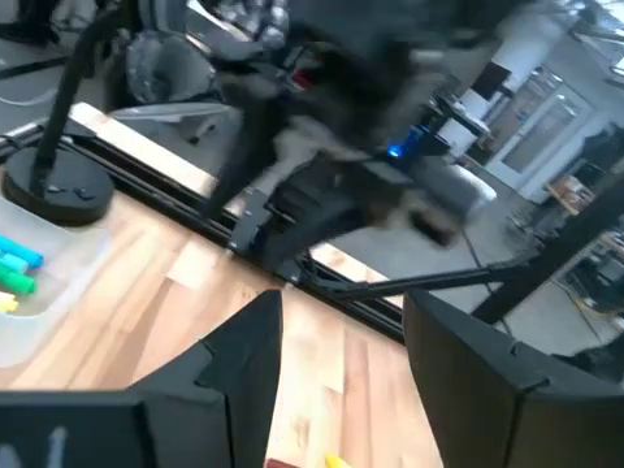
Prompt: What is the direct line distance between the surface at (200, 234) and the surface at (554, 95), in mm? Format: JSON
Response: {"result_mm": 5501}

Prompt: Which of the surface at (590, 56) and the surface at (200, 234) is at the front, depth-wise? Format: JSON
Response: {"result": "surface at (200, 234)"}

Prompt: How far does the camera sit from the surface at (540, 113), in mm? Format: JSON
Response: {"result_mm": 5056}

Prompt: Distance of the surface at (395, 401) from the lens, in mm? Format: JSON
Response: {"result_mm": 610}

